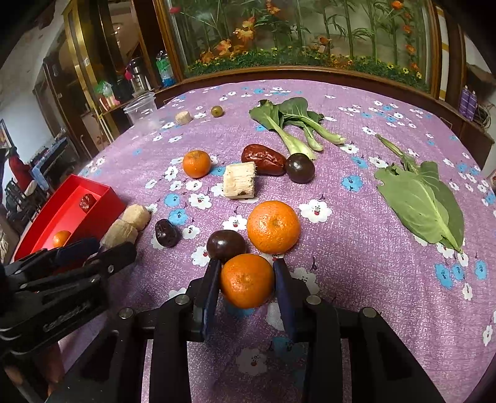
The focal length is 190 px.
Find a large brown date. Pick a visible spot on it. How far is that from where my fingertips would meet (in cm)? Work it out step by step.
Where the fingertips would meet: pixel (246, 266), depth ≈ 12.9 cm
Large brown date: pixel (269, 162), depth ≈ 17.7 cm
Ahead = object depth − fingertip depth = 17.7 − 12.9 = 4.8 cm
Right of the fingertips ≈ 2.2 cm
Down from the fingertips ≈ -8.6 cm
Straight-line distance = √(ahead² + right² + down²) = √(4.8² + 2.2² + (-8.6)²) = 10.1 cm
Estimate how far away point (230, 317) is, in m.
0.11
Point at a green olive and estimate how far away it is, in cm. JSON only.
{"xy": [216, 111], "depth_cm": 32.5}
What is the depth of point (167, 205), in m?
0.19
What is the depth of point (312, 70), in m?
0.82
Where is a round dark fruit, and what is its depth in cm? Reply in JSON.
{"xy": [300, 170], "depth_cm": 16.4}
